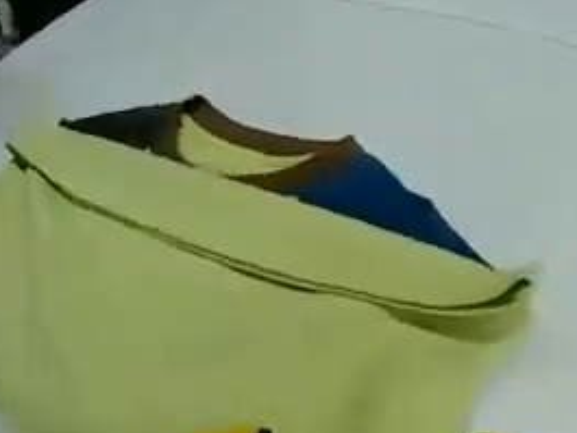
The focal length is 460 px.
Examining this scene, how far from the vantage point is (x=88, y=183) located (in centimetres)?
27.5

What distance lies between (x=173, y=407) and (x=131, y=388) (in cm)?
2.3

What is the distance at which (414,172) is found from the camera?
0.778 ft

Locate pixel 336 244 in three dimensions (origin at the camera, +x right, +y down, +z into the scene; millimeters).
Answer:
(21, 13, 205)

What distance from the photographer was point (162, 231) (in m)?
0.237

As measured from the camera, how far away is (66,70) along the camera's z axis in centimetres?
43.4

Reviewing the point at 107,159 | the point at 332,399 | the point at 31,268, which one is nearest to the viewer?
the point at 332,399

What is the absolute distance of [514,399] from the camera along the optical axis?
149mm

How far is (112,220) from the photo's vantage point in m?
0.254

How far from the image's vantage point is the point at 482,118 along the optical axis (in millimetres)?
258

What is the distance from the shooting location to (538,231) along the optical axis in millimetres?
196

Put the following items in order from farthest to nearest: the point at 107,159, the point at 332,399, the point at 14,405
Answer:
the point at 107,159, the point at 14,405, the point at 332,399

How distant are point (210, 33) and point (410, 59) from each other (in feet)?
0.648

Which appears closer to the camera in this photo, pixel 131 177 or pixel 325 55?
pixel 131 177

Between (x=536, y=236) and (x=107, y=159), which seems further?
(x=107, y=159)

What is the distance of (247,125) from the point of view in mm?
291

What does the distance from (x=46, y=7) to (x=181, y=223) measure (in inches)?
99.01

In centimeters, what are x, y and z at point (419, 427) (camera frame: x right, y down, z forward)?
(4.6, 7.7, 15.0)

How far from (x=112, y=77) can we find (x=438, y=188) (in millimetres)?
313

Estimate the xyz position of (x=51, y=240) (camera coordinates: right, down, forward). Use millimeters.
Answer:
(-146, 13, 254)

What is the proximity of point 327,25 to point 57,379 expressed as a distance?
33.7cm

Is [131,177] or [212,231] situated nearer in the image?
[212,231]

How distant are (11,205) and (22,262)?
6.4cm
